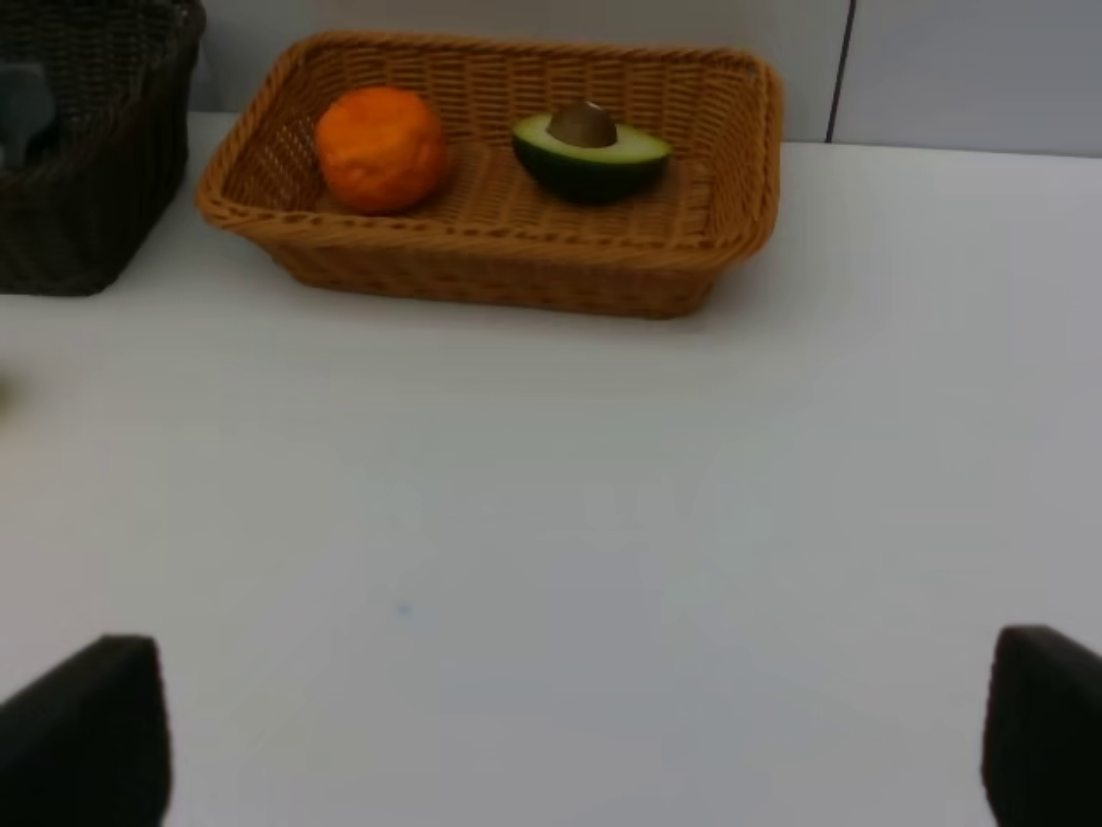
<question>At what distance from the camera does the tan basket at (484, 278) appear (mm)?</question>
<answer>536 mm.</answer>
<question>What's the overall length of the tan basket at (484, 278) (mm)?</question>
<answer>295 mm.</answer>
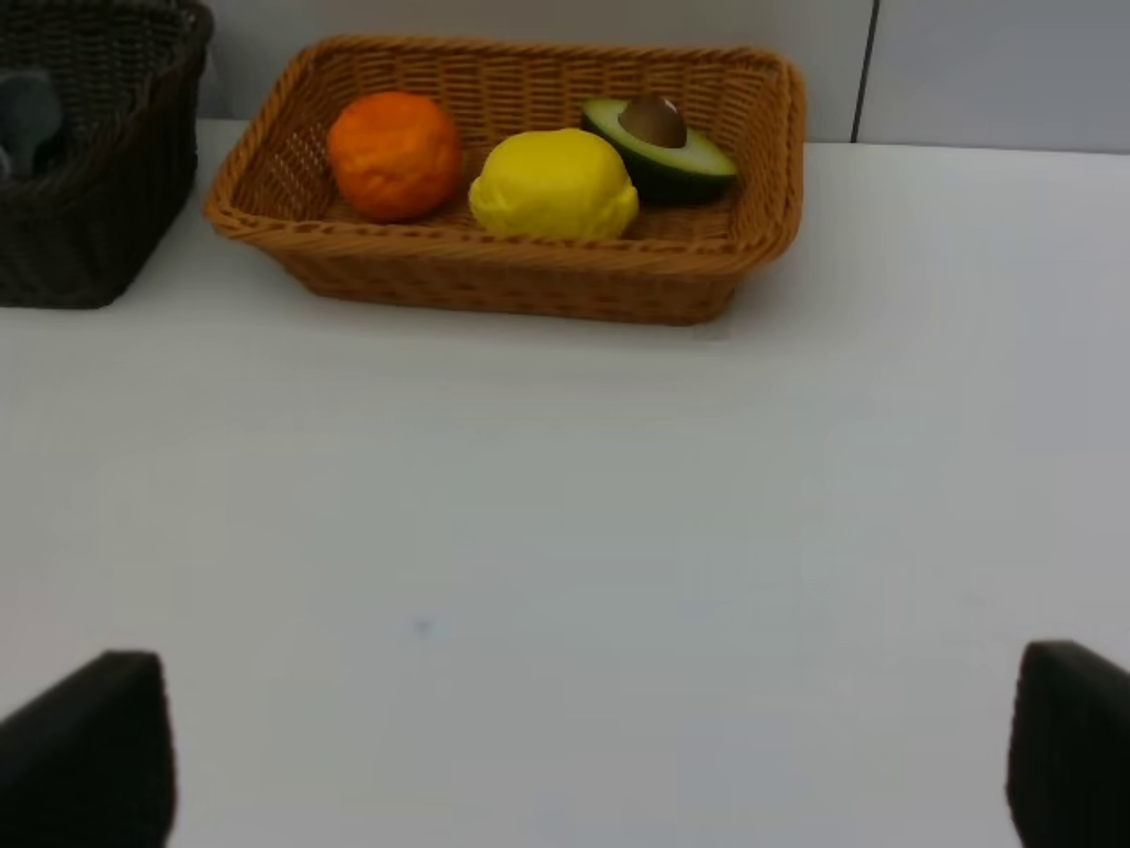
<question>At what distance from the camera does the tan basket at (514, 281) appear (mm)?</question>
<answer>533 mm.</answer>
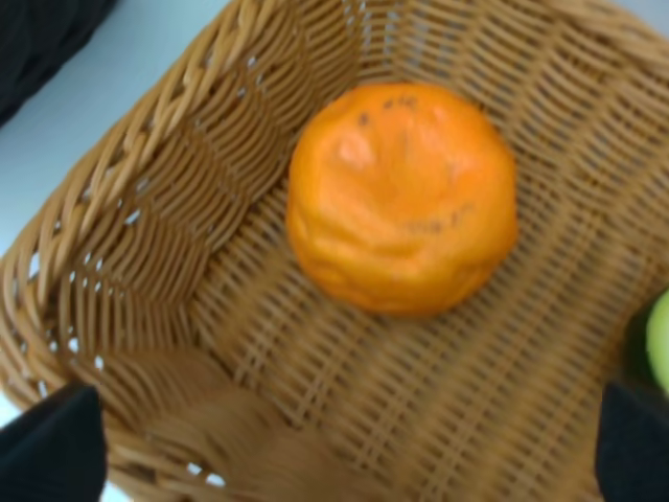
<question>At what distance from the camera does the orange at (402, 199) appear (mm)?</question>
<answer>169 mm.</answer>
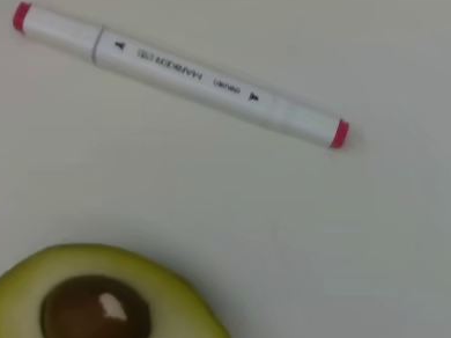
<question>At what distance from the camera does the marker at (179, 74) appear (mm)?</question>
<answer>329 mm.</answer>
